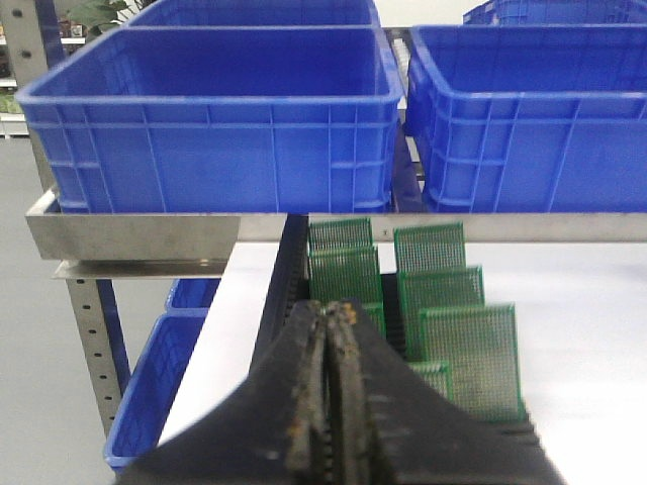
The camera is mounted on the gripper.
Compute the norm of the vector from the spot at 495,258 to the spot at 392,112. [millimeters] Approximately 205 millimeters.
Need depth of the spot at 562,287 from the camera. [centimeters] Approximately 51.7 centimeters.
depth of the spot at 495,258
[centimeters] Approximately 57.4 centimeters.
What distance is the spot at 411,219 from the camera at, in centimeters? Approximately 60.7 centimeters.
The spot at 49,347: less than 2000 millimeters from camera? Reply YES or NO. YES.
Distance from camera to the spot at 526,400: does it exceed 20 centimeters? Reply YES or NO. YES.
